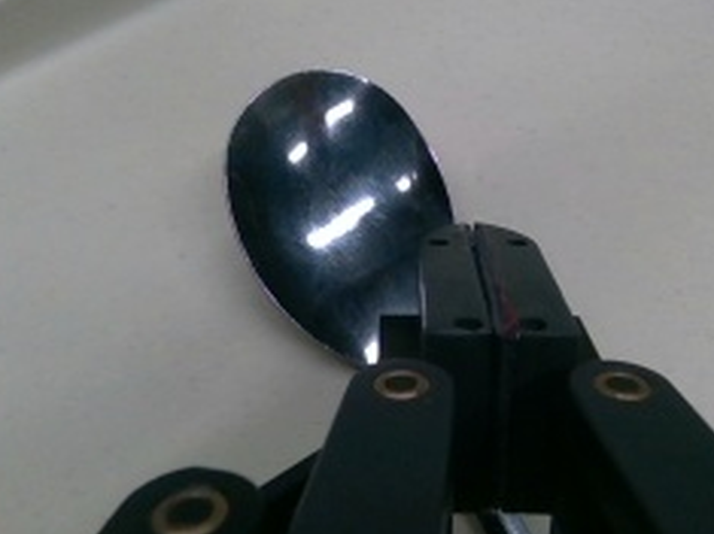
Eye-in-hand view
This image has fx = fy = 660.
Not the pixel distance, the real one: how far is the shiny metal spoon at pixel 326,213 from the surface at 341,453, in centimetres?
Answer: approx. 4.3 centimetres
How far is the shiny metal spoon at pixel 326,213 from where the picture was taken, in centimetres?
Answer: approx. 9.6 centimetres
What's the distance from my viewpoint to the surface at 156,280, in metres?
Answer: approx. 0.120 metres
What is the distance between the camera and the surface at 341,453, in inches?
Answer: approx. 2.4 inches
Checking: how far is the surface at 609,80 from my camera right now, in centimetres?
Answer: approx. 13.6 centimetres
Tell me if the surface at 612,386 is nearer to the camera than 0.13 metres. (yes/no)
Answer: yes
